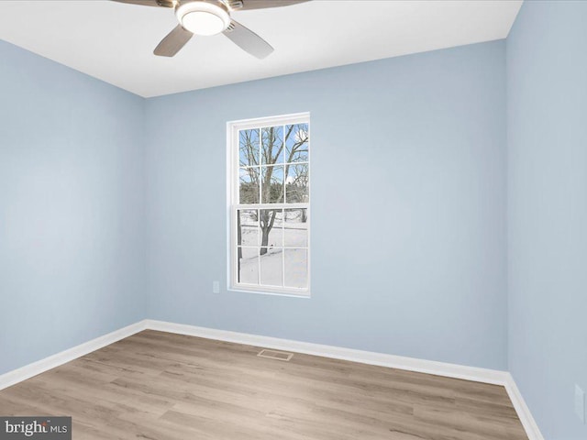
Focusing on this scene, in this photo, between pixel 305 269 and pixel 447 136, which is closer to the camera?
pixel 447 136

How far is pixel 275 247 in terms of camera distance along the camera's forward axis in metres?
3.64

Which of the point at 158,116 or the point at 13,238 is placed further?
the point at 158,116

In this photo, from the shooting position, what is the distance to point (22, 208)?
9.28 feet

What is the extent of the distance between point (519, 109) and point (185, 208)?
332 centimetres

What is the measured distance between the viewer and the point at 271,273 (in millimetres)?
3656

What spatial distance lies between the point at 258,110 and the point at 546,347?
3.10 m

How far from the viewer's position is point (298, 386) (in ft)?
8.83

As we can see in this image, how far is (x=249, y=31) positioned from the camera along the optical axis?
6.23 ft

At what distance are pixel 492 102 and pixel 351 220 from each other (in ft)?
4.96

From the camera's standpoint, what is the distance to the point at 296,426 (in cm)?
218

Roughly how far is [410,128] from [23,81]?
11.0ft

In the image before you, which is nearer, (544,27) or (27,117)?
(544,27)

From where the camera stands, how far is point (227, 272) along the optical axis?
147 inches

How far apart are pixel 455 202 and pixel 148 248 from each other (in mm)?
3460

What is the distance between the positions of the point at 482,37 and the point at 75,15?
10.1 ft

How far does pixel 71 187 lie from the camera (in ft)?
10.7

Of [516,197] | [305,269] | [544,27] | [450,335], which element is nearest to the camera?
[544,27]

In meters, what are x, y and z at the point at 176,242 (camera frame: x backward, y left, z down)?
(-3.97, 1.39, 0.27)

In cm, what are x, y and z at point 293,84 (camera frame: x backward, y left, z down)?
(-339, 0, -137)

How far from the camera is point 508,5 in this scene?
7.39 feet

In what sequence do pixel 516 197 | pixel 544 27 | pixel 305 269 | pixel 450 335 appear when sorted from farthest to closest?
pixel 305 269 > pixel 450 335 > pixel 516 197 > pixel 544 27

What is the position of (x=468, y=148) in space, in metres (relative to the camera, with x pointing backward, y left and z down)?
(-2.79, -1.46, -0.60)
